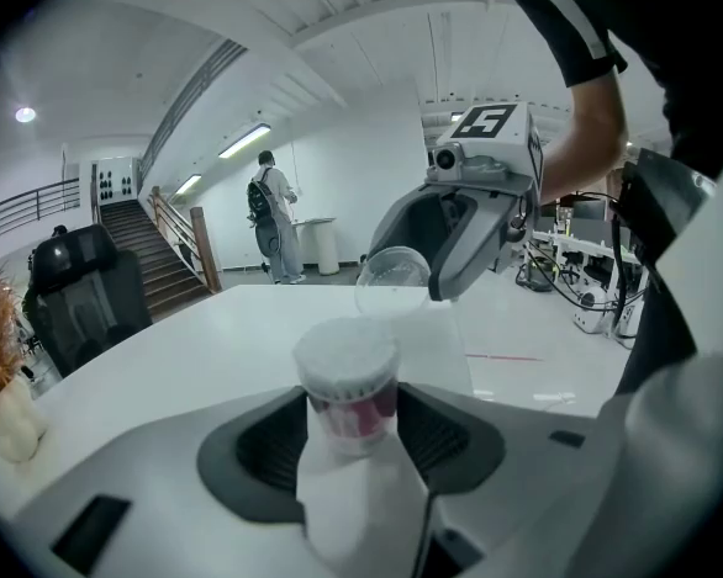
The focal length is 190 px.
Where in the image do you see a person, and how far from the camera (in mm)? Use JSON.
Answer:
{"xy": [273, 222], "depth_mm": 1947}

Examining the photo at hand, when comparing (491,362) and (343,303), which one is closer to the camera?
(343,303)

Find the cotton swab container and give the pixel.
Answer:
(346, 378)

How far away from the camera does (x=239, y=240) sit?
342.8cm

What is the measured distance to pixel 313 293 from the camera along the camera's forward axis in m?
0.405

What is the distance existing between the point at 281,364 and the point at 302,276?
2.292 metres

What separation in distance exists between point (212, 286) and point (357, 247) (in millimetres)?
2206

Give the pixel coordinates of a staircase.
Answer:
[138, 229]

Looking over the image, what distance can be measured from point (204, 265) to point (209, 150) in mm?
2342

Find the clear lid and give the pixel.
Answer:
(394, 269)

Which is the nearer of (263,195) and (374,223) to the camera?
(263,195)

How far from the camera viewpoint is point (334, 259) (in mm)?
2482

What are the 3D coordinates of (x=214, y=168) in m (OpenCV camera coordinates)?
(-3.189, -2.731, 3.019)

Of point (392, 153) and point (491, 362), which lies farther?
point (392, 153)

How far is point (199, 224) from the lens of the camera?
2.012 meters

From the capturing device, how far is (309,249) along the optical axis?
2.932 m

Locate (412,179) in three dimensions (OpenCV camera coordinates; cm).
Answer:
(66.5, -141.1, 218.4)

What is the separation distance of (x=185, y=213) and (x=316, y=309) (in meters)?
6.135

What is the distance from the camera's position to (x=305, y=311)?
1.076ft

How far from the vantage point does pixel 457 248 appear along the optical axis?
107mm

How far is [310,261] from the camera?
3.017 metres
